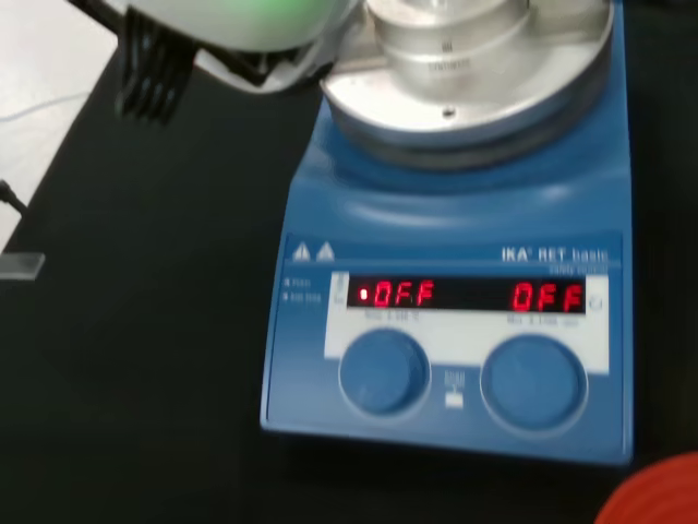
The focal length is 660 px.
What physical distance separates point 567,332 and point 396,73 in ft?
0.471

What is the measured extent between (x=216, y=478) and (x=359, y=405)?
0.275 feet

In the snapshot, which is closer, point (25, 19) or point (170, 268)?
point (170, 268)

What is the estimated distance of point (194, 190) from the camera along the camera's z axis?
1.427ft

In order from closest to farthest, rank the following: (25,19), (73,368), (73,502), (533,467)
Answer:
(533,467) → (73,502) → (73,368) → (25,19)

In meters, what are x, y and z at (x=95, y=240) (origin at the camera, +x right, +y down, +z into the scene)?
(-0.165, -0.014, 0.432)

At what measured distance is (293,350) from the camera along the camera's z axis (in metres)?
0.309

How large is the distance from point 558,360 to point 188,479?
0.181 metres

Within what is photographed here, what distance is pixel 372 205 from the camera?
1.061ft

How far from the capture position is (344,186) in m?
0.334

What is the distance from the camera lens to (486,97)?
11.76 inches

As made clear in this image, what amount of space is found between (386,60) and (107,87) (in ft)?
0.960

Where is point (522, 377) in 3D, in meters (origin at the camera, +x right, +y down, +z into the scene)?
(0.069, 0.046, 0.270)

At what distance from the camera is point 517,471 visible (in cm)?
28.5

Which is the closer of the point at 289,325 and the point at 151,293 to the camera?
the point at 289,325

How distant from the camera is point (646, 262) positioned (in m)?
0.315

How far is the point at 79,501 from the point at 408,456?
16.4 cm

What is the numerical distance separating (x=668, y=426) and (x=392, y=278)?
12.9cm

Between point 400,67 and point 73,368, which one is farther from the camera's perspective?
point 73,368

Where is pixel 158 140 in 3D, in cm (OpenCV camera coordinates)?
(-13.7, -8.7, 47.3)

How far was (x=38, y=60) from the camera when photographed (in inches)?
86.10

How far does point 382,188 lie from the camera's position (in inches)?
12.86

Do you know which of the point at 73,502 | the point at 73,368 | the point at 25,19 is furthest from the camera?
the point at 25,19
